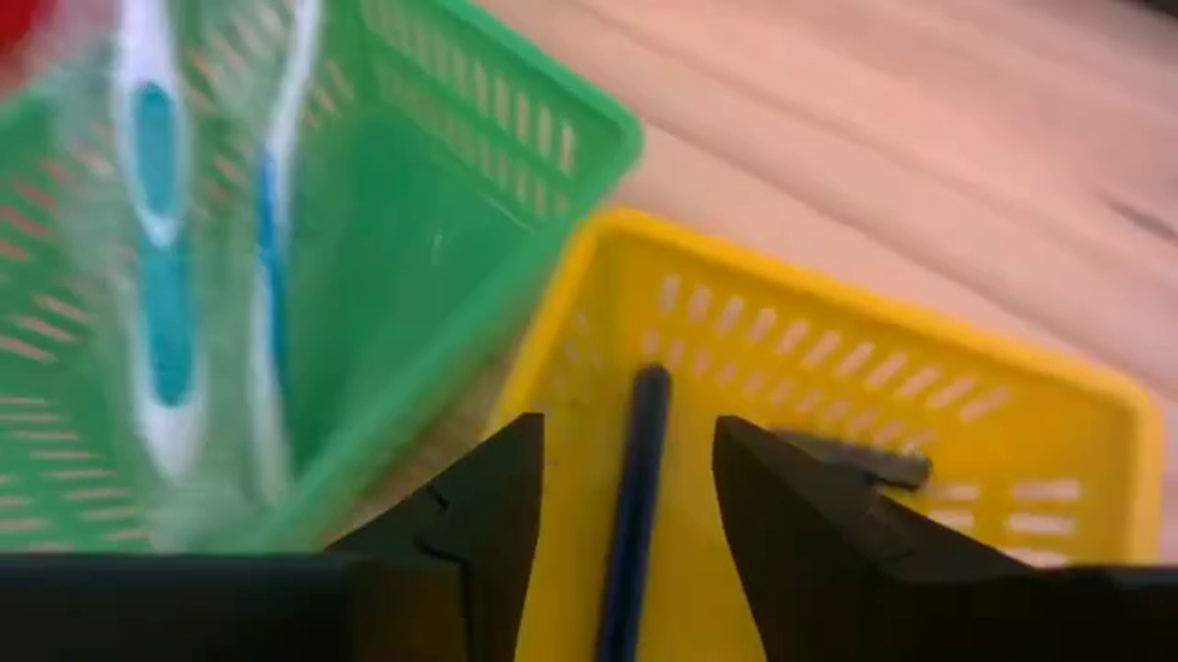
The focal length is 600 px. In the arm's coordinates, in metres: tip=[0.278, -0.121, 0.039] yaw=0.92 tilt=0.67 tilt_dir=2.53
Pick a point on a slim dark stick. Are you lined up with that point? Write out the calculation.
Slim dark stick: at (635, 497)
Spot straight below the gripper: (632, 456)
Gap right in the picture ≈ 0.001 m
Gap up in the picture ≈ -0.009 m
Picture right, in the arm's axes = (cos(yaw), sin(yaw)) = (cos(0.92), sin(0.92)) = (0.606, 0.796)
Picture up, in the arm's axes = (-sin(yaw), cos(yaw)) = (-0.796, 0.606)
Move = gap right × picture right + gap up × picture up = 0.001 × (0.606, 0.796) + (-0.009) × (-0.796, 0.606) = (0.008, -0.005) m
New position = tip + move = (0.278, -0.121) + (0.008, -0.005) = (0.286, -0.126) m
Length of the move = √(0.008² + (-0.005)²) = 0.009 m
Lined up (within 0.02 m)? 0.009 < 0.02, so yes
